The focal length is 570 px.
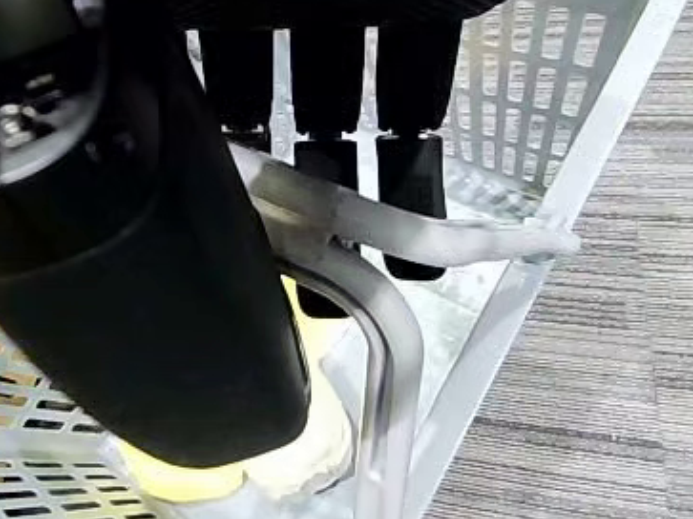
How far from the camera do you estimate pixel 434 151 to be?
0.134 m

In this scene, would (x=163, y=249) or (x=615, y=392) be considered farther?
(x=615, y=392)

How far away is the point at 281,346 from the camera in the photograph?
0.284 ft

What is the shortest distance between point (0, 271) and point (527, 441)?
23.55 inches

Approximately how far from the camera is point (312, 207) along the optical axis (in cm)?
9.7

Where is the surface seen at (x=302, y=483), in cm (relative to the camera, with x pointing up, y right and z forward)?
(-14.3, -3.0, 38.4)

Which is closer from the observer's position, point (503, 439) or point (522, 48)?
point (522, 48)

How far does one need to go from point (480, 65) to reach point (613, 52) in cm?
6.1

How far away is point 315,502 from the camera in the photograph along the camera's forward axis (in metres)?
0.393

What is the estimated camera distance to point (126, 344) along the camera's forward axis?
0.068 m

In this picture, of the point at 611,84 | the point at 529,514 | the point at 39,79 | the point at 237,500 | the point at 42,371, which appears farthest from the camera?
the point at 529,514

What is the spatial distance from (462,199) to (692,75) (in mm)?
480

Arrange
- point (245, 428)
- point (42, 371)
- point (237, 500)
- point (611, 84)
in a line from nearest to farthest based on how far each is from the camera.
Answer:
point (42, 371) < point (245, 428) < point (611, 84) < point (237, 500)

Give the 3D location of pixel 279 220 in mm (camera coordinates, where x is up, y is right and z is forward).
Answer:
(7, -11, 96)

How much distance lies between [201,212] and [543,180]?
13.87 inches

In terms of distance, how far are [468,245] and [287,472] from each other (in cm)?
30.1

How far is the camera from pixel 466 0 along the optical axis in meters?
0.075

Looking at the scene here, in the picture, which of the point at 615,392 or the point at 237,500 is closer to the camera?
the point at 237,500

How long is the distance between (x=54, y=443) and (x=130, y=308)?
1.188 ft

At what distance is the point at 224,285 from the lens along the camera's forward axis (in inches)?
2.73

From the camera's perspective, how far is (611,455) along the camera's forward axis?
22.83 inches

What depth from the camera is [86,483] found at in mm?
353

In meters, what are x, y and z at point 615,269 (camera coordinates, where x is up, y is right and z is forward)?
(-0.008, 0.278, 0.645)
